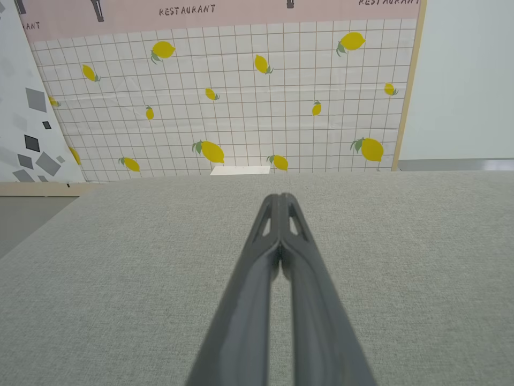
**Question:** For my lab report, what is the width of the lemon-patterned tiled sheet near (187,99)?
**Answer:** 46.0 centimetres

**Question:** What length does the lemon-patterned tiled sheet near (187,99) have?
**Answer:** 124.8 centimetres

